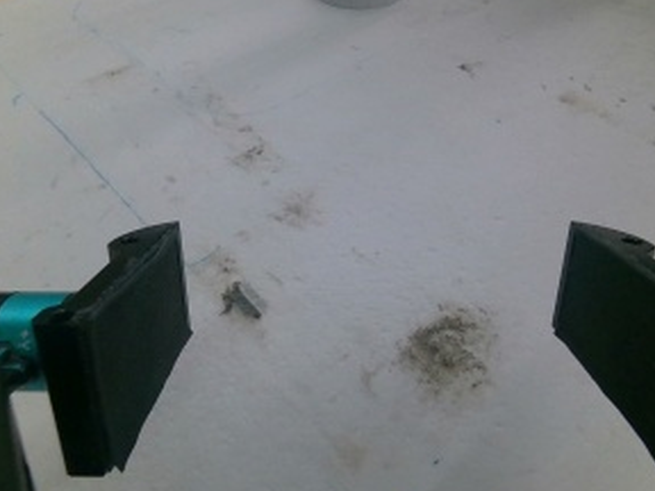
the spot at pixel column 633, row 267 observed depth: 83 mm.
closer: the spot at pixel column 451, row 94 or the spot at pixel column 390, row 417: The spot at pixel column 390, row 417.
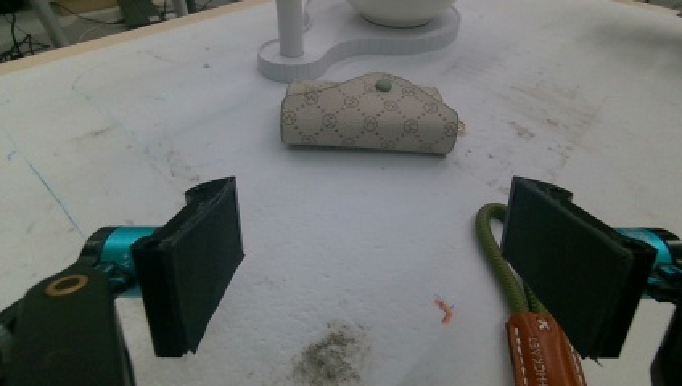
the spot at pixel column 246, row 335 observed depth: 145 mm.
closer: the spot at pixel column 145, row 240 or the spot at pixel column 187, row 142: The spot at pixel column 145, row 240.
